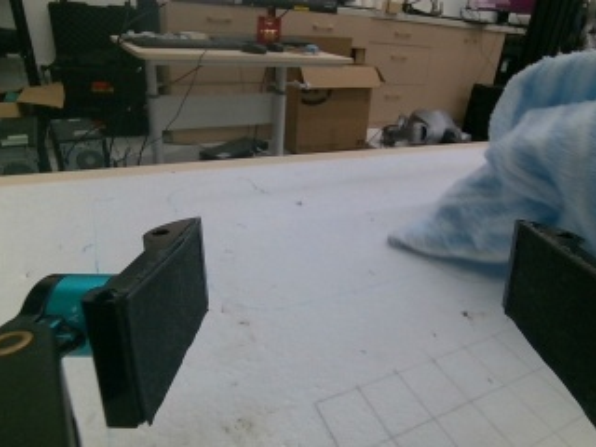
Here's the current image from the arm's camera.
- What's the camera depth reading for pixel (41, 45)?
A. 460 cm
B. 46 cm
C. 213 cm
D. 99 cm
- C.
- I want to know how far pixel (408, 90) is from the camera.
A. 62 cm
B. 30 cm
C. 272 cm
D. 130 cm
- C.
- From the camera's viewpoint, is pixel (228, 27) closer in than pixel (135, 49)?
A. No
B. Yes
- A.
